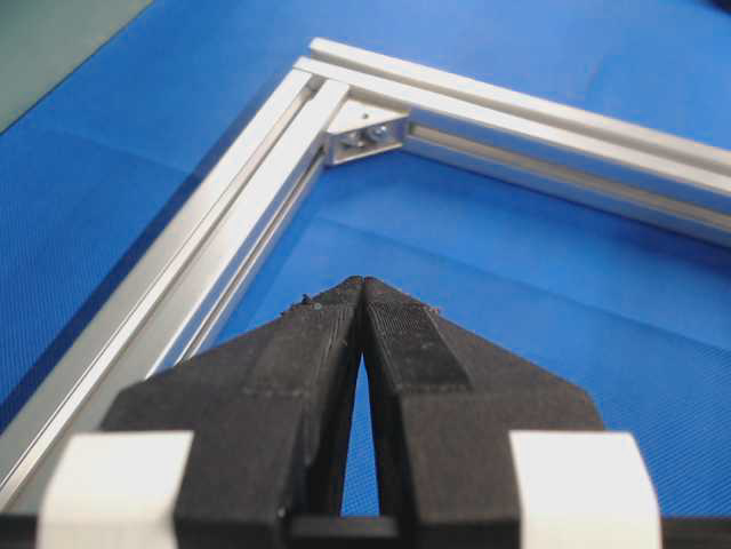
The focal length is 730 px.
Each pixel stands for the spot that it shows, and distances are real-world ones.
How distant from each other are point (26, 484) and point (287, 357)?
0.14 metres

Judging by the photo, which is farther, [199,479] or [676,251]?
[676,251]

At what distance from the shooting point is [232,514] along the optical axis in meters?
0.06

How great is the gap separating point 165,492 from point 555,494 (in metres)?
0.03

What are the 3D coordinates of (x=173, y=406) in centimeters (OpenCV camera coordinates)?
(-1.9, 1.4, 7.6)

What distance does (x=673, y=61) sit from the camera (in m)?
0.41

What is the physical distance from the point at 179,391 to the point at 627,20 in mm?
441

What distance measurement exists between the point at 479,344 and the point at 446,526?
0.04 metres

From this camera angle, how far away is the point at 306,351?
96 millimetres

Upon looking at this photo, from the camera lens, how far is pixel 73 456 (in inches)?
2.67

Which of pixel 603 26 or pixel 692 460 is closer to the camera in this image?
pixel 692 460

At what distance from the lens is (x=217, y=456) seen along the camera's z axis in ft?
0.22

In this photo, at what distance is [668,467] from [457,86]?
188mm

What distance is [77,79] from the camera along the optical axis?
361mm

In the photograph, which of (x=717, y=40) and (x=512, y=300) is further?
(x=717, y=40)

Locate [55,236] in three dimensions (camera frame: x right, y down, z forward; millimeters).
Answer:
(-119, -13, 291)

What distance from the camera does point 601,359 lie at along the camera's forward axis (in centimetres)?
27.0

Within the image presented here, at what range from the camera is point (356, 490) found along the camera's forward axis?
228 millimetres

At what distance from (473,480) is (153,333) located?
179mm

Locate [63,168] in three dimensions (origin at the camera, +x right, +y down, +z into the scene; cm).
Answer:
(-12.6, -4.4, 31.7)

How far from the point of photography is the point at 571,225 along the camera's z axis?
0.32 meters

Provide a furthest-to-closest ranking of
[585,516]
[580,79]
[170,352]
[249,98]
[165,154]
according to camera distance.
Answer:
[580,79], [249,98], [165,154], [170,352], [585,516]

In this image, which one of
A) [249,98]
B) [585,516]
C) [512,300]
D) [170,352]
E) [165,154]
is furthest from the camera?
[249,98]
